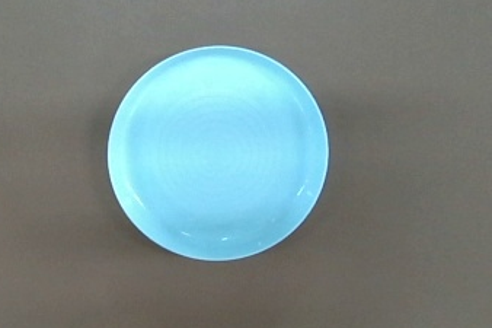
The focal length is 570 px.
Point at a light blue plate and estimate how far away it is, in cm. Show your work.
Pixel: (219, 134)
Opposite edges: (108, 153), (328, 153)
Size in pixels = 328 - 108 = 220 px
True size ≈ 18.4 cm
Depth = focal length * true size / size in pixels = 570 * 18.4 / 220 = 47.7 cm
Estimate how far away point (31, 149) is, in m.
0.496
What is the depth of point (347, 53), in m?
0.456
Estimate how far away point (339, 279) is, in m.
0.522
